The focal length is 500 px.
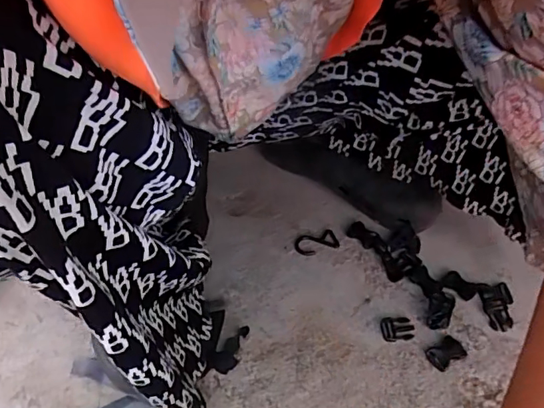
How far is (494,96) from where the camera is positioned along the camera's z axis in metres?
0.25

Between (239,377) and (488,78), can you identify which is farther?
(239,377)

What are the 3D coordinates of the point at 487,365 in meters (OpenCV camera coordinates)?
(0.217, 0.163, 0.497)

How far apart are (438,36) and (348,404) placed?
336 millimetres

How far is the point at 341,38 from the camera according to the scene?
36.3 cm

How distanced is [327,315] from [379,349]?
0.06m

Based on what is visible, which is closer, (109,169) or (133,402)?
(109,169)

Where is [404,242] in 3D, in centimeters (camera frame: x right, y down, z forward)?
(15.6, 4.6, 58.6)

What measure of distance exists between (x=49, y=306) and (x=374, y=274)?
0.36 metres

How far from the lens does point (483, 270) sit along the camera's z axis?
0.58 metres

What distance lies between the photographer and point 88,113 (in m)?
0.21

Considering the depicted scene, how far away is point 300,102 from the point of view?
431 mm

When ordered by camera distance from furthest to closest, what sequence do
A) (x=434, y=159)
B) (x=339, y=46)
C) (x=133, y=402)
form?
(x=434, y=159), (x=133, y=402), (x=339, y=46)

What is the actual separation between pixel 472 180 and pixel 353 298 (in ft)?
0.58

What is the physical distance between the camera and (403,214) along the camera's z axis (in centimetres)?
57.5

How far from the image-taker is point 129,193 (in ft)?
0.92

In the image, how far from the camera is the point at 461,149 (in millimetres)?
498

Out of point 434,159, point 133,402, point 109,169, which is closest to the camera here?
point 109,169

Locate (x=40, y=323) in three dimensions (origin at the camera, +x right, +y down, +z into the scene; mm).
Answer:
(-253, 130, 541)

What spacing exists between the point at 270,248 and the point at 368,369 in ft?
0.59

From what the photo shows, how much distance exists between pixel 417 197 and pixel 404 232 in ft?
0.16

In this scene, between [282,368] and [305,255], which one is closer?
[282,368]

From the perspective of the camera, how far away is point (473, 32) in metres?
0.26
